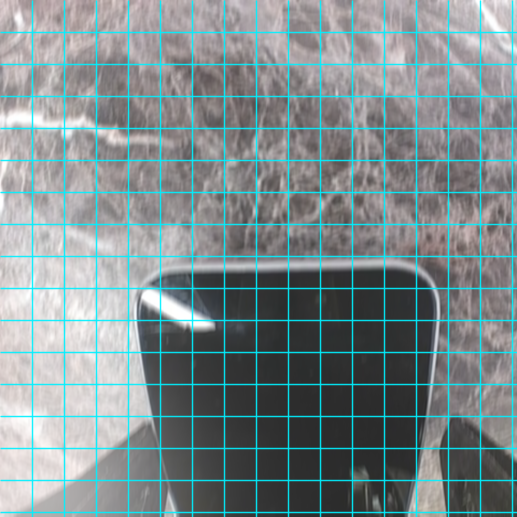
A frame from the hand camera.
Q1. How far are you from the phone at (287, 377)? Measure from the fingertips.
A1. 2.6 cm.

